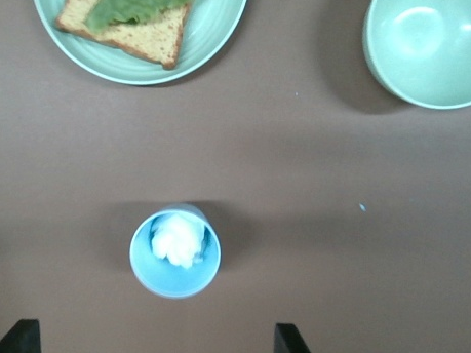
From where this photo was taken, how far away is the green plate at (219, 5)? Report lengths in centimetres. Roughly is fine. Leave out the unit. 37
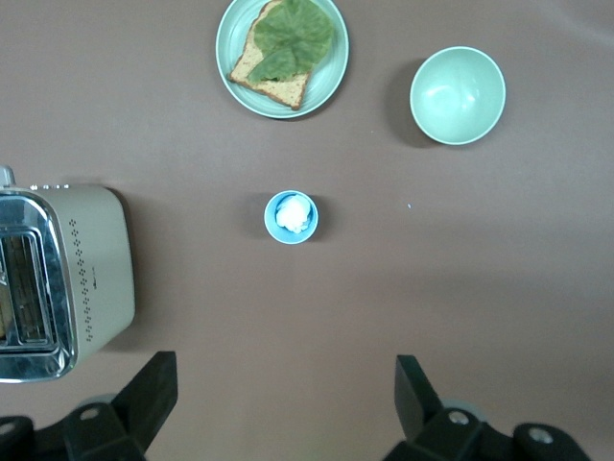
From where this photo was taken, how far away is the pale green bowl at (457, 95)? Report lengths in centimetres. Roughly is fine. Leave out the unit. 57
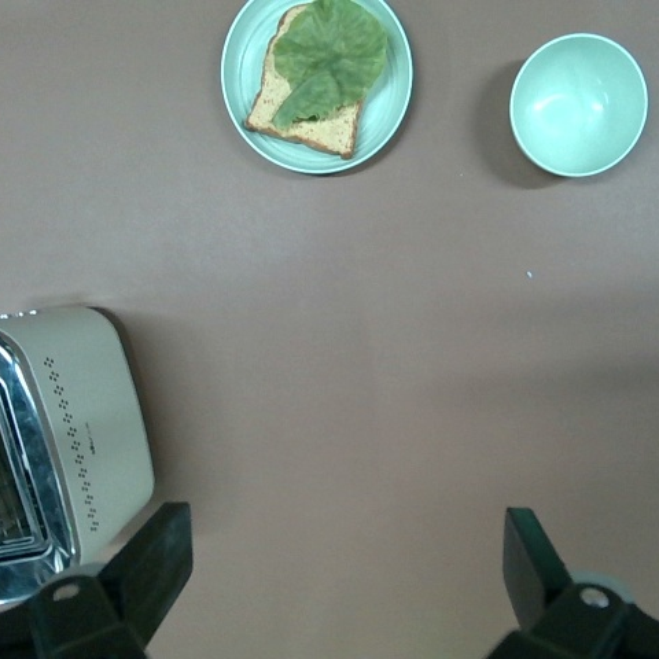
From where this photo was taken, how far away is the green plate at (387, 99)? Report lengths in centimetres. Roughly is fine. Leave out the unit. 56
